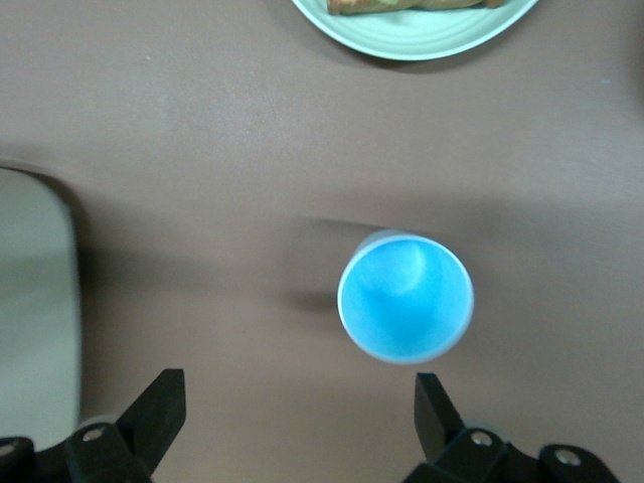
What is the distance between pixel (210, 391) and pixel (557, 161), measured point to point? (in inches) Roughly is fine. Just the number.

13

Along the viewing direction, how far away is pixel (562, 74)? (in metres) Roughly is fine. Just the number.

0.27

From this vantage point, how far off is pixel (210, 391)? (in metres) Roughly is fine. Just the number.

0.34

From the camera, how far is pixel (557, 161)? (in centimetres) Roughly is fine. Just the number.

28

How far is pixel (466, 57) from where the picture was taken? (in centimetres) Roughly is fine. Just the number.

27

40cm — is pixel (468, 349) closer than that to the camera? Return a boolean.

True

